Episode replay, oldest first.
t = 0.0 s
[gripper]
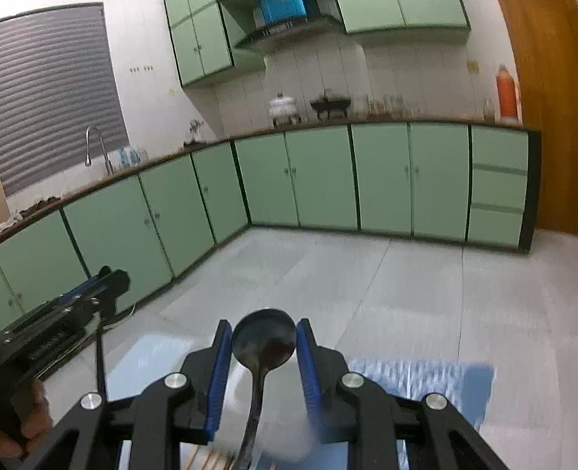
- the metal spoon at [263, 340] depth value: 0.12 metres.
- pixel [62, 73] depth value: 1.26 metres.
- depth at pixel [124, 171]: 1.36 metres.
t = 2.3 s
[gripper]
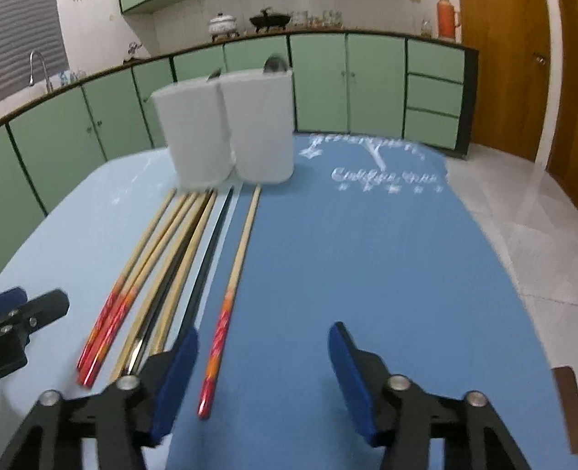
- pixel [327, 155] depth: 0.36 metres.
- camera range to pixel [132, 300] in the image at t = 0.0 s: 1.43 metres.
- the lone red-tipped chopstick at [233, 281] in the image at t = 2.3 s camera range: 0.20 metres.
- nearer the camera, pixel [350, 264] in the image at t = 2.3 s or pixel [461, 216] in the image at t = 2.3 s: Pixel [350, 264] in the image at t = 2.3 s.
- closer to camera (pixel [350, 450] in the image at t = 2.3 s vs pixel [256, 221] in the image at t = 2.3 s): Pixel [350, 450] in the image at t = 2.3 s.
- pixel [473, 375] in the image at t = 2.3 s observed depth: 0.13 metres.
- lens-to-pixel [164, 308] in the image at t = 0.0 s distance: 1.45 metres.
